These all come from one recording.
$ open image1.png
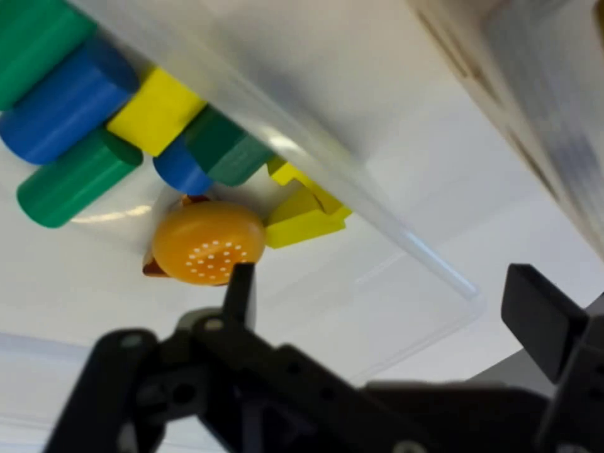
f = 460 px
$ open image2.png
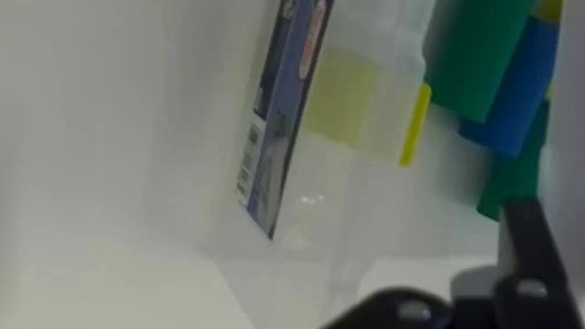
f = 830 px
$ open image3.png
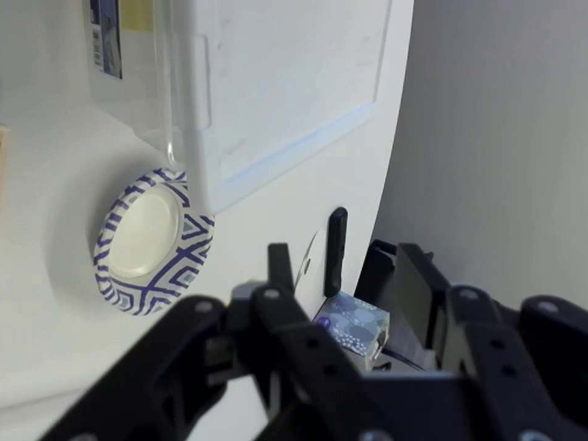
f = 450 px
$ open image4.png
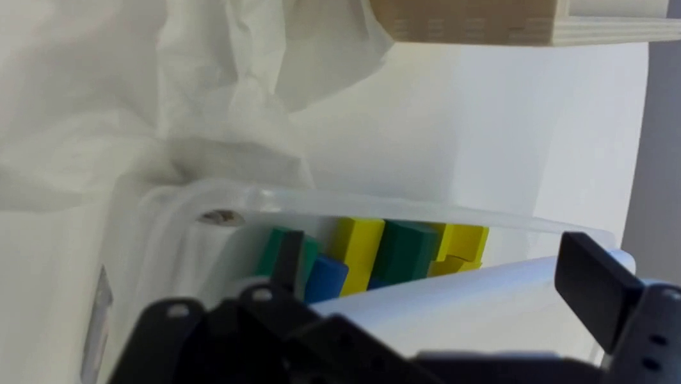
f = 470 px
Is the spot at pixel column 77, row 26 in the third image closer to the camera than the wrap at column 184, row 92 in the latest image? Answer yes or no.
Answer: No.
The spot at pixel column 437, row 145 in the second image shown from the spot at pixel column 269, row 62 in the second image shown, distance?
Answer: 3.8 inches.
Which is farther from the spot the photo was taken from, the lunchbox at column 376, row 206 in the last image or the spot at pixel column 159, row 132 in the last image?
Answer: The lunchbox at column 376, row 206 in the last image.
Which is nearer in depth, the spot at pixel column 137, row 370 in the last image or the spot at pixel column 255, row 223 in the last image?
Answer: The spot at pixel column 137, row 370 in the last image.
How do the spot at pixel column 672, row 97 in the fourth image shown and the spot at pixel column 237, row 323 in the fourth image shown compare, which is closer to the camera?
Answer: The spot at pixel column 237, row 323 in the fourth image shown.
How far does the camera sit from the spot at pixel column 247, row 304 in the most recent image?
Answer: 4.4 inches.
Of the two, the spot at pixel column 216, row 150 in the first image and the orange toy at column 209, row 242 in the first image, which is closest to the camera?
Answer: The spot at pixel column 216, row 150 in the first image.
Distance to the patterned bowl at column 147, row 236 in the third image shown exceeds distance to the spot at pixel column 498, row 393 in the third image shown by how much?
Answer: 14.3 inches.
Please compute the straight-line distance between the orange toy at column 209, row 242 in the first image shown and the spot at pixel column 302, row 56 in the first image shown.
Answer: 4.4 inches.
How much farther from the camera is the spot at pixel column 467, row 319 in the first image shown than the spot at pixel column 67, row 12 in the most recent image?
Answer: 11.9 inches.
